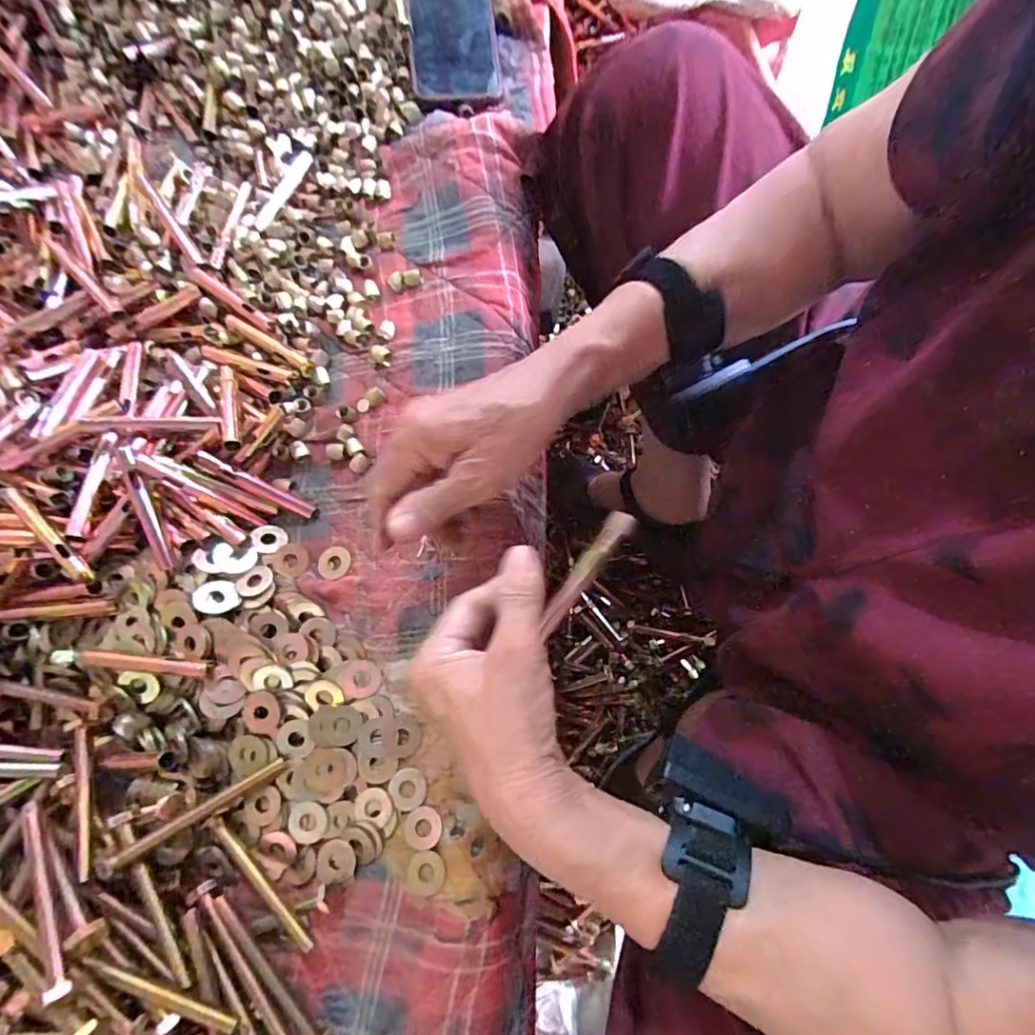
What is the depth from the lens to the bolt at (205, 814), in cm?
32.2
